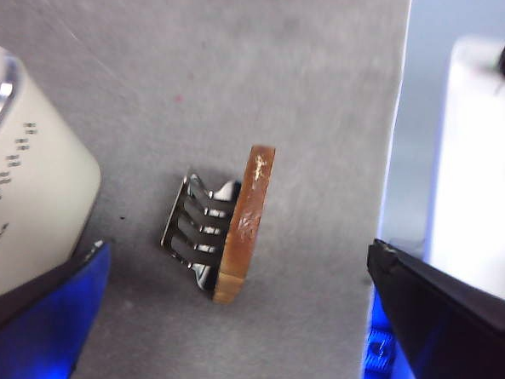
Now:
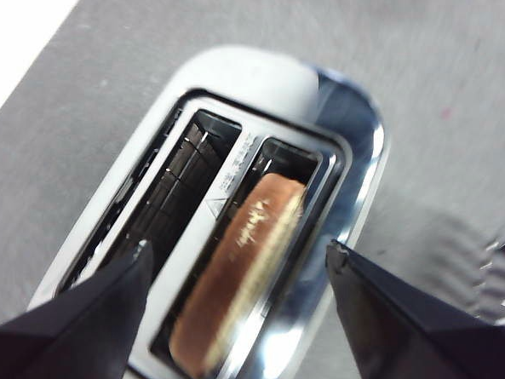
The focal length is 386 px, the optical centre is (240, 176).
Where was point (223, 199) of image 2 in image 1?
out of view
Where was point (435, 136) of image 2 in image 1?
[169, 116]
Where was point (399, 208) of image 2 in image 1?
[139, 178]
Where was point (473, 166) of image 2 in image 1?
[198, 136]
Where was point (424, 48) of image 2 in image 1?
[163, 48]
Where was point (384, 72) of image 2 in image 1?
[131, 69]
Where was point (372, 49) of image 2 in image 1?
[121, 52]
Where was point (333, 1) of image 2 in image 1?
[90, 14]
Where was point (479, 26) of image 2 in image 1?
[204, 30]
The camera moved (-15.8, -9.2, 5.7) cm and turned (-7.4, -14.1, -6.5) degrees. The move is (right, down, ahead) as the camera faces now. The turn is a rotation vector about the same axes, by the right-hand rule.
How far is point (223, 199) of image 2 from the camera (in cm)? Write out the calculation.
Same point in image 1: out of view, so can't triangulate
Estimated depth ≈ 23.2 cm
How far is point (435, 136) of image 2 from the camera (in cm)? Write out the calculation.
Same point in image 1: (169, 116)
Lens distortion: small
With the camera's turn undone = (169, 116) rotated by (7.4, 14.1, 6.5) degrees = (274, 62)
Parallax in x = 274 − 435 = -161 px
Pixels from centre = 274 − 240 = 34 px
Depth = (focal length × move right − pixels from centre × move ahead) ÷ parallax = (386 × (-15.8) − 34 × 5.7) ÷ (-161) = (-6098.8 − 193.8) ÷ (-161) = -6292.6 ÷ (-161) = 39.1 cm
